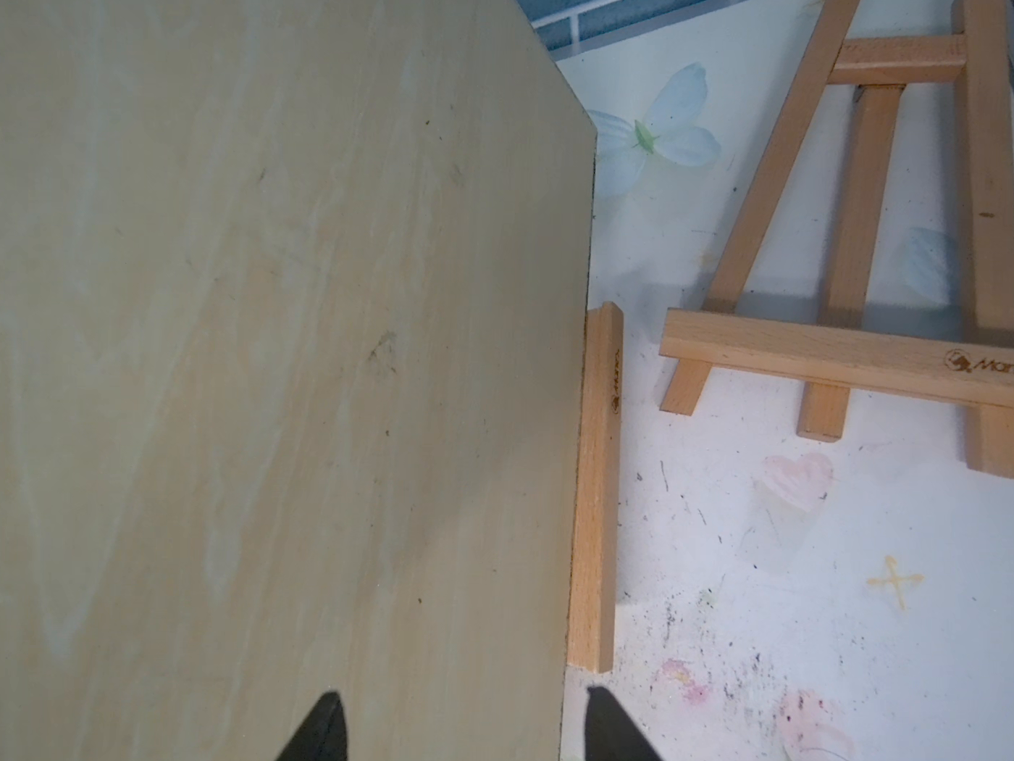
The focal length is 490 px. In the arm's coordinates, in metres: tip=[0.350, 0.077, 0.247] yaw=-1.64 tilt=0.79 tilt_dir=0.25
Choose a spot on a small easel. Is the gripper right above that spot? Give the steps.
Small easel: pixel (1007, 381)
Where the gripper would land: (559, 627)
Offset right in the picture ≈ 0.218 m
Offset up in the picture ≈ 0.110 m
Picture right, in the arm's axes = (cos(yaw), sin(yaw)) = (cos(-1.64), sin(-1.64)) = (-0.069, -0.998)
Picture up, in the arm's axes = (-sin(yaw), cos(yaw)) = (0.998, -0.069)
Move = offset right × picture right + offset up × picture up = 0.218 × (-0.069, -0.998) + 0.110 × (0.998, -0.069) = (0.095, -0.225) m
Target = tip + move = (0.350, 0.077) + (0.095, -0.225) = (0.445, -0.148) m
Length of the move = √(0.095² + (-0.225)²) = 0.244 m
Lined up (within 0.02 m)? 0.244 ≥ 0.02, so no
